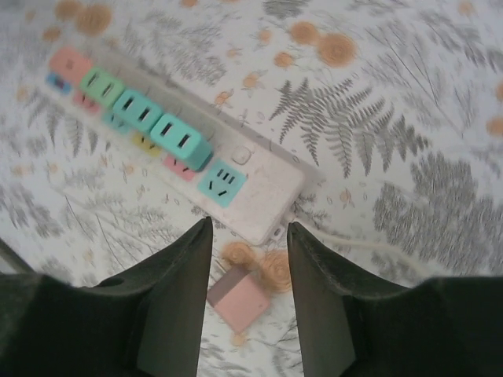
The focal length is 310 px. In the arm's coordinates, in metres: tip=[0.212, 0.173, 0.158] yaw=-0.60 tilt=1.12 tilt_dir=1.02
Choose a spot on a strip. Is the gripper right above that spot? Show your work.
Strip: at (263, 188)
Spot straight below the gripper: (268, 246)
Gap right in the image ≈ -0.002 m
Gap up in the image ≈ 0.049 m
Image right, in the arm's axes = (cos(yaw), sin(yaw)) = (cos(-0.60), sin(-0.60)) = (0.825, -0.565)
Image up, in the arm's axes = (-sin(yaw), cos(yaw)) = (0.565, 0.825)
Move = gap right × image right + gap up × image up = -0.002 × (0.825, -0.565) + 0.049 × (0.565, 0.825) = (0.026, 0.042) m
Goal = tip + move = (0.212, 0.173) + (0.026, 0.042) = (0.238, 0.215) m
Length of the move = √(0.026² + 0.042²) = 0.049 m
Lined up (within 0.02 m)? 0.049 ≥ 0.02, so no
